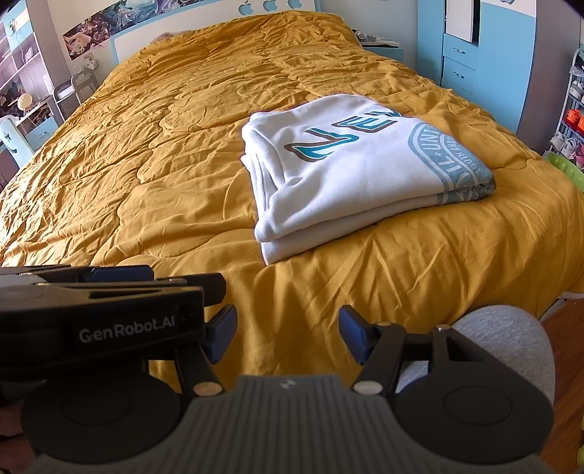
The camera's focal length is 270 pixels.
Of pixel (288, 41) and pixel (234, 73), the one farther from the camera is pixel (288, 41).
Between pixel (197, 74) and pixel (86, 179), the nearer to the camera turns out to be pixel (86, 179).
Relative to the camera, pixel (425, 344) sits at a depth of 8.2 centimeters.
